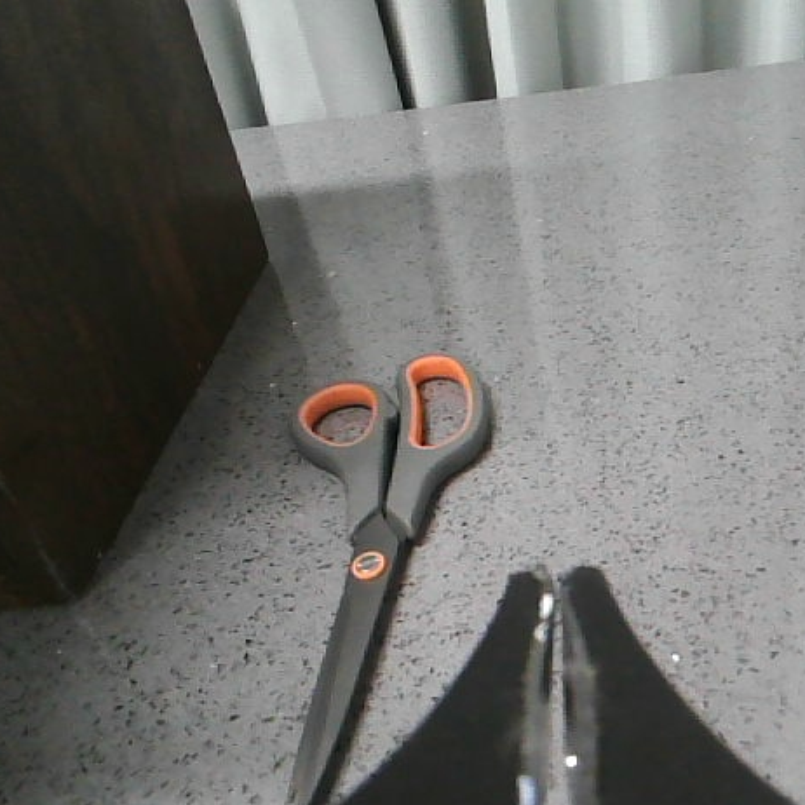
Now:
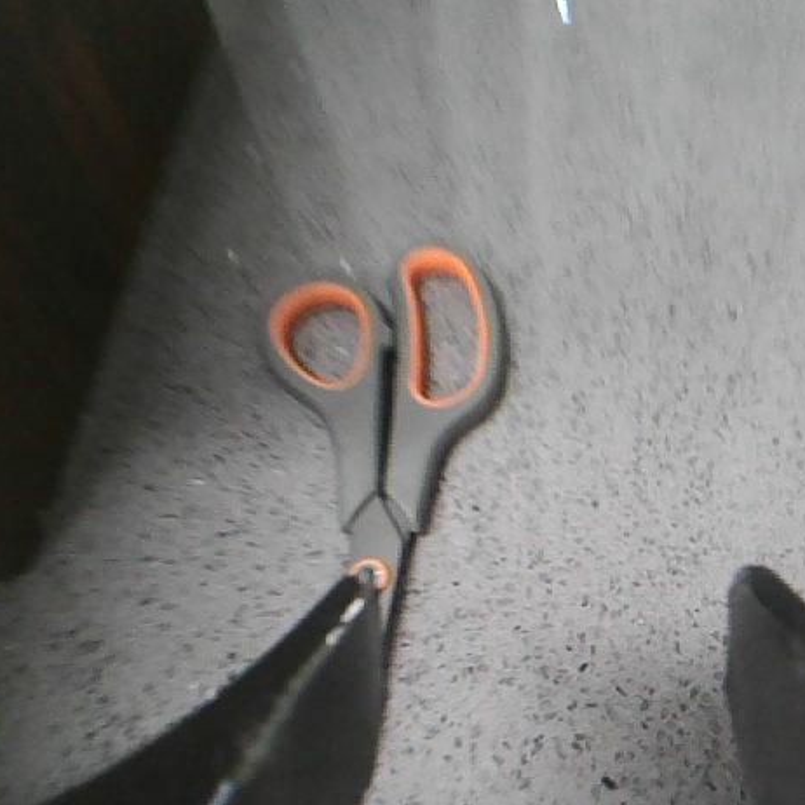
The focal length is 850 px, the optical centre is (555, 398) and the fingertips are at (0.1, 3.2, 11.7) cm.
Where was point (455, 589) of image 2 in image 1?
[445, 579]
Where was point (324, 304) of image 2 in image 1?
[343, 401]
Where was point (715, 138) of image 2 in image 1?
[660, 280]
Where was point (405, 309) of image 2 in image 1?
[407, 392]
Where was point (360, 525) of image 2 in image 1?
[362, 535]
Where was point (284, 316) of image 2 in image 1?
[309, 407]
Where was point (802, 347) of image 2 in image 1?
[740, 396]
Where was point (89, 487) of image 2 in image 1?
[140, 538]
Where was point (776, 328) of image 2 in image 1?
[717, 387]
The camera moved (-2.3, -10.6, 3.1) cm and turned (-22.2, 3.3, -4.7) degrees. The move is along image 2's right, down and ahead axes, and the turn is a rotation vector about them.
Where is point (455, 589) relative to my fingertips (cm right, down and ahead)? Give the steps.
In image 1: (445, 579)
Lens distortion: small
With the camera's turn undone = (445, 579) rotated by (22.2, -3.3, 4.7) degrees = (394, 234)
Disparity in y = 234 - 589 = -355 px
Pixels from centre = 234 - 398 = -164 px
Depth = (focal length * move down - pixels from centre * move ahead) / disparity = (850 * (-10.6) - (-164) * 3.1) / (-355) = (-9010 - (-508.4)) / (-355) = -8501.6 / (-355) = 23.9 cm
Right of the camera = (x - centre x) * depth / focal length = (455 - 555) * 23.9 / 850 = -2.8 cm
Down from the camera = (y - centre y) * depth / focal length = (589 - 398) * 23.9 / 850 = 5.4 cm
From the fingertips = (right, down, depth) - fingertips = (-2.8, 5.4, 23.9) - (0.1, 3.2, 11.7) = (-2.9, 2.2, 12.2) cm
Between the fingers? no
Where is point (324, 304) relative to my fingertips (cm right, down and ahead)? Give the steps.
In image 1: (343, 401)
Lens distortion: small
With the camera's turn undone = (343, 401) rotated by (22.2, -3.3, 4.7) degrees = (284, 30)
Disparity in y = 30 - 304 = -274 px
Pixels from centre = 30 - 398 = -368 px
Depth = (focal length * move down - pixels from centre * move ahead) / disparity = (850 * (-10.6) - (-368) * 3.1) / (-274) = (-9010 - (-1140.8)) / (-274) = -7869.2 / (-274) = 28.7 cm
Right of the camera = (x - centre x) * depth / focal length = (324 - 555) * 28.7 / 850 = -7.8 cm
Down from the camera = (y - centre y) * depth / focal length = (304 - 398) * 28.7 / 850 = -3.2 cm
From the fingertips = (right, down, depth) - fingertips = (-7.8, -3.2, 28.7) - (0.1, 3.2, 11.7) = (-7.9, -6.4, 17.0) cm
Between the fingers? no
